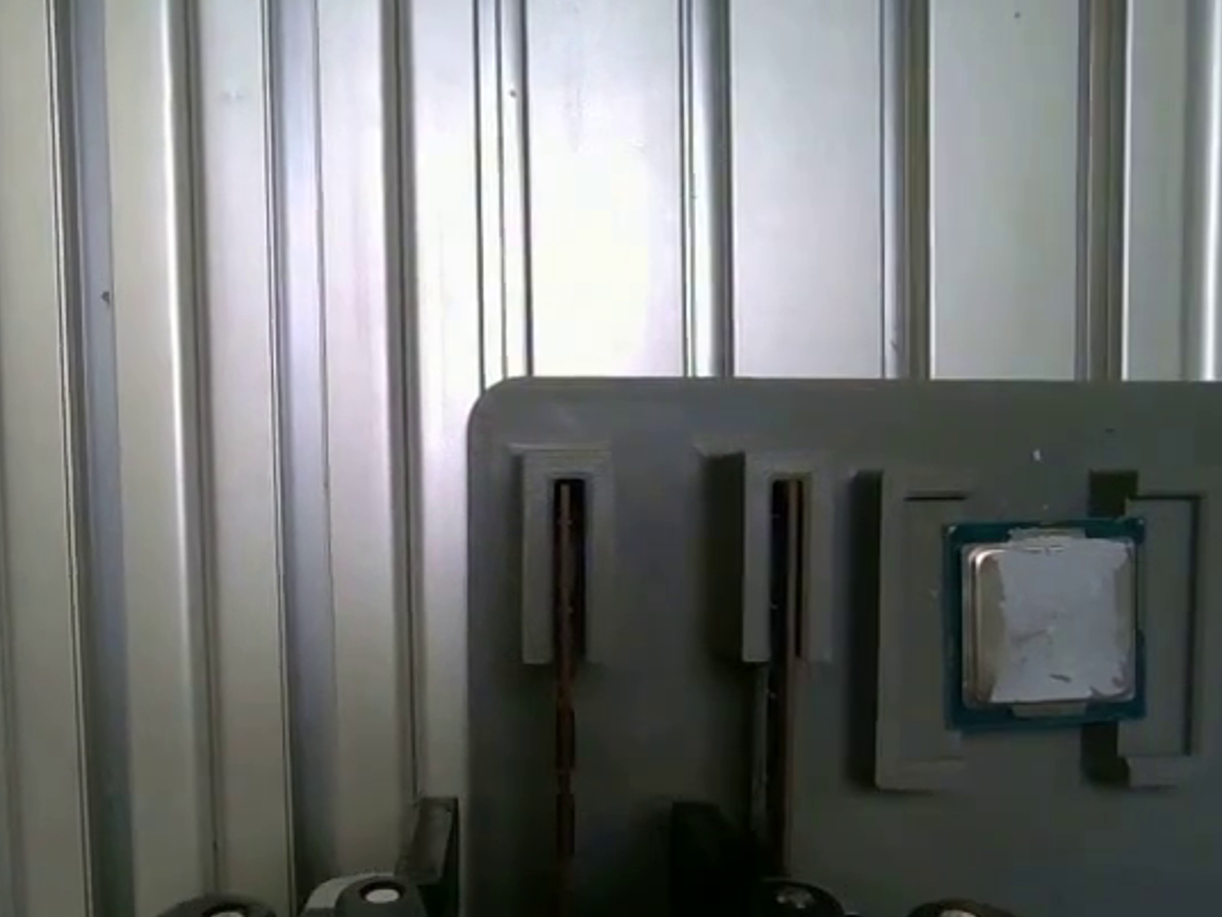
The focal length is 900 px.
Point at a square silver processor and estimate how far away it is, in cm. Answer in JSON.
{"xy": [1052, 596], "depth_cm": 15.8}
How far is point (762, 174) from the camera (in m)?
0.17
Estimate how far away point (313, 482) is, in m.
0.17
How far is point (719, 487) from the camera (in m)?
0.17
